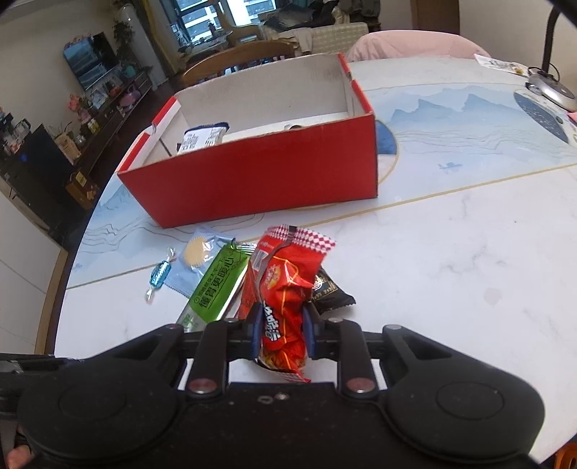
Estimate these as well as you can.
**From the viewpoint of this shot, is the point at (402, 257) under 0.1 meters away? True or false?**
False

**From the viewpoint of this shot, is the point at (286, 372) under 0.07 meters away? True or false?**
False

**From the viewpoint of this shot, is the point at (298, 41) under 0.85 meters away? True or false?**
False

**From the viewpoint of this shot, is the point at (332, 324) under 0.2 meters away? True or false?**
True

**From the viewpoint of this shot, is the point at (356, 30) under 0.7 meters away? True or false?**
False

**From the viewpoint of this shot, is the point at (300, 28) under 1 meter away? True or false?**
False

